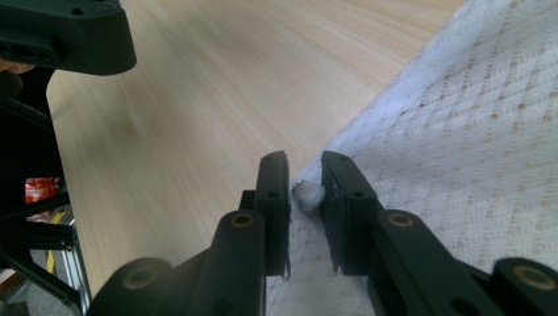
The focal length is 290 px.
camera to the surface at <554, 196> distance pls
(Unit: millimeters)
roughly 84 mm
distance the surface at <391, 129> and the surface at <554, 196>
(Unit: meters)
roughly 0.054 m
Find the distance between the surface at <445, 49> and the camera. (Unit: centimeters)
roughly 11.0 cm
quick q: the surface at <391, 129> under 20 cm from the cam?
yes
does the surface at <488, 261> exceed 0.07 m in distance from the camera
yes
